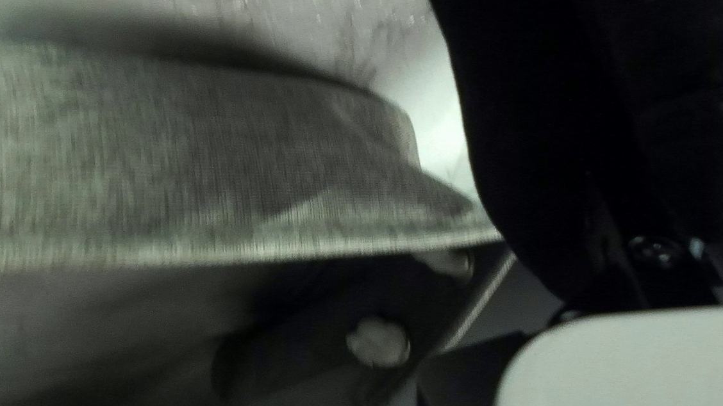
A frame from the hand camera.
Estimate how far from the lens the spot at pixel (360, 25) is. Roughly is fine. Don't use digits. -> fourteen inches
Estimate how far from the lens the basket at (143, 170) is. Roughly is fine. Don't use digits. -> nine inches
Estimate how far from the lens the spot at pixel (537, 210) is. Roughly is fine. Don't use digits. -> six inches
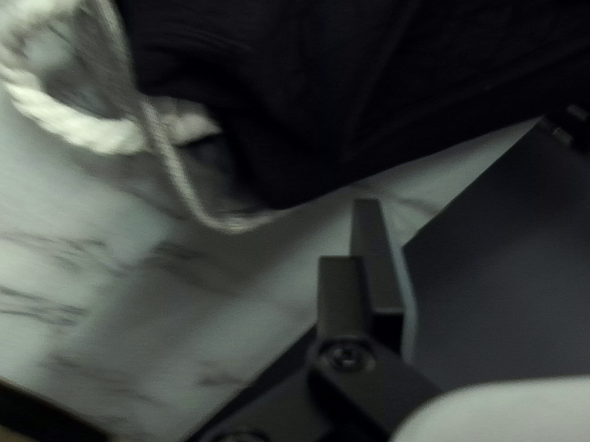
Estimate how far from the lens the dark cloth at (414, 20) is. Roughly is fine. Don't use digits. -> thirteen inches
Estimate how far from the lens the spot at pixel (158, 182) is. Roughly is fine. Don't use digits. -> eighteen inches
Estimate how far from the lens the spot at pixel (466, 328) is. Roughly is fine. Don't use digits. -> twenty-one inches
